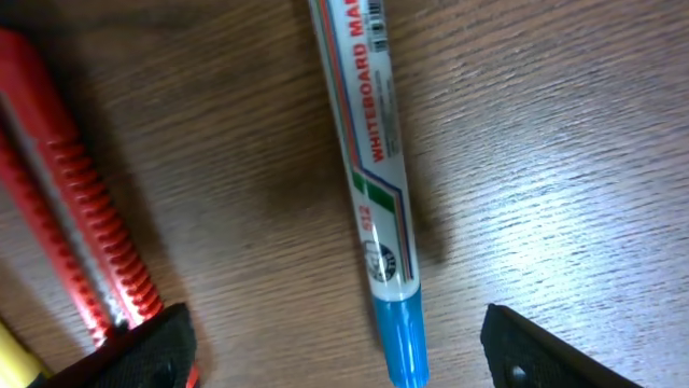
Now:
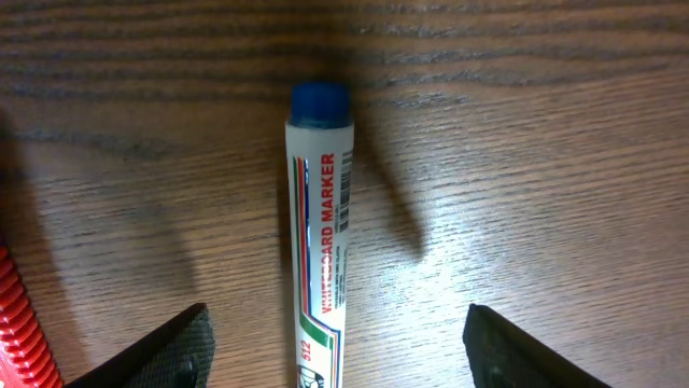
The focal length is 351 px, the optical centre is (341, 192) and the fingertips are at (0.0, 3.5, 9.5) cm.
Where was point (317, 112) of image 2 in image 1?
out of view
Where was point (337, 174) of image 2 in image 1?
out of view
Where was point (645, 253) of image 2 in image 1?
out of view
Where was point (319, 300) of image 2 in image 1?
[368, 146]
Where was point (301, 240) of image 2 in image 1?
[335, 72]
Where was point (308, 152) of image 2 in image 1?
out of view
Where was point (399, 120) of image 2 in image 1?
out of view
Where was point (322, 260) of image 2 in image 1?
[361, 90]
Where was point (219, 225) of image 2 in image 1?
[257, 94]
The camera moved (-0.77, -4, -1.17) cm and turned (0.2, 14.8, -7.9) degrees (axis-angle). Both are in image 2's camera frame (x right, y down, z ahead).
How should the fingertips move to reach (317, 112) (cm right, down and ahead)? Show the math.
Same point in image 1: out of view, so can't triangulate
Estimated depth ≈ 7.5 cm
Right of the camera = (x − centre x) × depth ÷ focal length = (317 − 341) × 7.5 ÷ 351 = -0.5 cm
Down from the camera = (y − centre y) × depth ÷ focal length = (112 − 192) × 7.5 ÷ 351 = -1.7 cm
From the fingertips = (right, down, depth) − fingertips = (-0.5, -1.7, 7.5) − (0.0, 3.5, 9.5) = (-0.5, -5.2, -2.0) cm
Is that point where the fingertips would close? no
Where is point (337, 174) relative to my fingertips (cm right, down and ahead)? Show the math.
Same point in image 1: out of view, so can't triangulate
Estimated depth ≈ 8.0 cm
Right of the camera = (x − centre x) × depth ÷ focal length = (337 − 341) × 8.0 ÷ 351 = -0.1 cm
Down from the camera = (y − centre y) × depth ÷ focal length = (174 − 192) × 8.0 ÷ 351 = -0.4 cm
From the fingertips = (right, down, depth) − fingertips = (-0.1, -0.4, 8.0) − (0.0, 3.5, 9.5) = (-0.1, -3.9, -1.5) cm
Is that point where the fingertips would close? no
